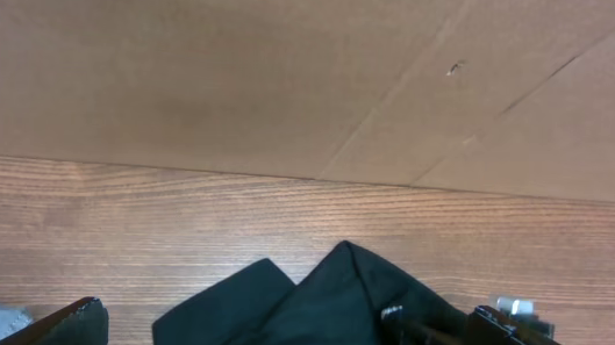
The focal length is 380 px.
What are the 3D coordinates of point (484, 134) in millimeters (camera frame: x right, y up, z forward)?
(195, 42, 429)

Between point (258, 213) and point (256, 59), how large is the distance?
226 mm

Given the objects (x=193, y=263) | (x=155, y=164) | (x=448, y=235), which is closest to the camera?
(x=193, y=263)

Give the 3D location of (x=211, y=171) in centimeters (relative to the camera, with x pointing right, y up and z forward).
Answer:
(-12.3, 0.1, 47.7)

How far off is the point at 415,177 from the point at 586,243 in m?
0.323

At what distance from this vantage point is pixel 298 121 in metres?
0.380

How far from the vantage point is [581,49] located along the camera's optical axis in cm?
31.5

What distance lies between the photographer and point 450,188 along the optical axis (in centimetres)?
57.6

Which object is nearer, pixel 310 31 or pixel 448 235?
pixel 310 31

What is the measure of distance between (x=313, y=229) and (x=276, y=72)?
235 mm

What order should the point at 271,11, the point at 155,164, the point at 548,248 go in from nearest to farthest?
1. the point at 271,11
2. the point at 155,164
3. the point at 548,248

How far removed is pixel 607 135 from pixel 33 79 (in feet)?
1.941

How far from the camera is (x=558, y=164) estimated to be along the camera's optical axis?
51.7cm

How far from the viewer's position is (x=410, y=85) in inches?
13.40

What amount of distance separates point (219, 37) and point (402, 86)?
164 mm

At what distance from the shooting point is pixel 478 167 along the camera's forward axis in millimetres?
513

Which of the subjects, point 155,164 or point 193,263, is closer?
point 193,263

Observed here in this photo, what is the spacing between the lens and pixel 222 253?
0.435 meters

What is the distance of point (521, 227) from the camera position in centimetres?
58.9

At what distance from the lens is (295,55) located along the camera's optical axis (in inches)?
11.63

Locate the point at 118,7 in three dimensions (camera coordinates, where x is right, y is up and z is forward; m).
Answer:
(-0.123, 0.107, 0.241)

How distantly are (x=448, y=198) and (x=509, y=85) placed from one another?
25.2 centimetres
